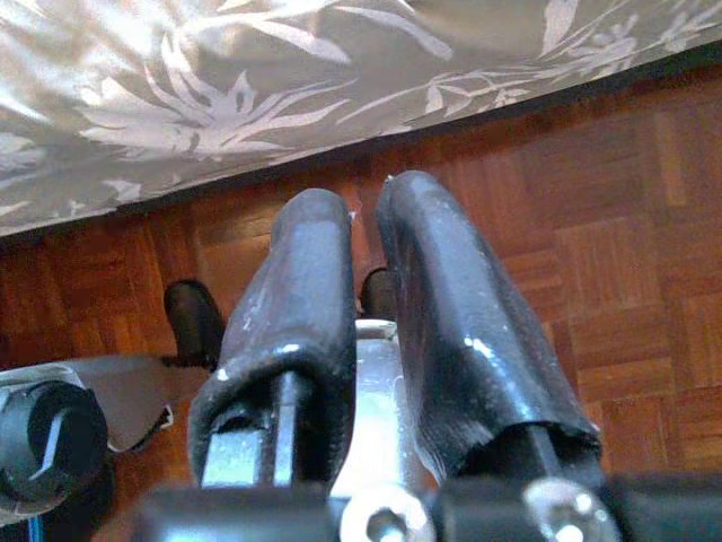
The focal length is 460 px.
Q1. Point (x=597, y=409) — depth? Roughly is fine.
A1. 70 centimetres

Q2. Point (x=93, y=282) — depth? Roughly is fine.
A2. 76 centimetres

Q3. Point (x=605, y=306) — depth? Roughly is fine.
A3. 68 centimetres

